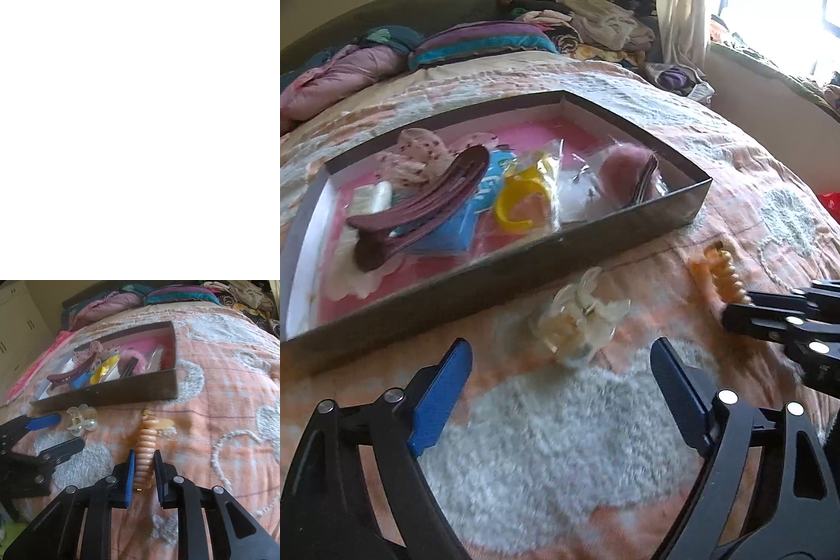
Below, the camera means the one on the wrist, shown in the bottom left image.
Is the surface at [210, 375] out past 40 centimeters from the camera?
Options: No | Yes
No

Work out how far the surface at [245, 354] is from the camera's viewpoint.
Options: 2.2 centimeters | 4.3 centimeters | 8.3 centimeters | 16.1 centimeters
16.1 centimeters

Tell me: the surface at [50, 440] or the surface at [71, 467], which is nearer the camera?
Options: the surface at [50, 440] | the surface at [71, 467]
the surface at [71, 467]

How far back from the lens is the dark shallow box at pixel [111, 394]?
Options: 25.8 centimeters | 6.0 centimeters | 15.9 centimeters | 9.8 centimeters
15.9 centimeters

Depth to the surface at [119, 492], please.
Options: 7.1 centimeters | 3.5 centimeters
7.1 centimeters

How far from the camera would you say the surface at [110, 317] is?
Options: 90.0 centimeters | 29.3 centimeters | 51.3 centimeters
90.0 centimeters

